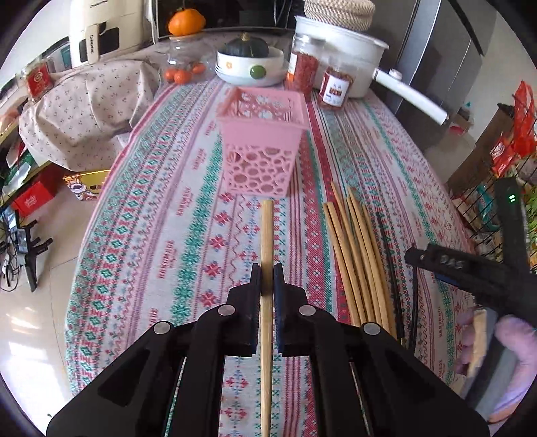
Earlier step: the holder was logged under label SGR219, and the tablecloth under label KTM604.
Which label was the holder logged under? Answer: Label SGR219
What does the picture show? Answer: A robot gripper is over a table with a floral striped cloth, several long thin sticks, a holder, and jars and bowls at the far end.
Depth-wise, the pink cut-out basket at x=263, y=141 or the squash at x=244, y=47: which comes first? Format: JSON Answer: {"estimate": "pink cut-out basket"}
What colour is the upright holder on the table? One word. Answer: Pink
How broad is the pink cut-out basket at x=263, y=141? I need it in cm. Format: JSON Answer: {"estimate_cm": 6.7}
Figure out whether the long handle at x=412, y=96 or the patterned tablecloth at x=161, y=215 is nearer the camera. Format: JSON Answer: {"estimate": "patterned tablecloth"}
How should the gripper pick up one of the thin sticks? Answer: Grip it gently near its middle and lift it slowly so it stays balanced.
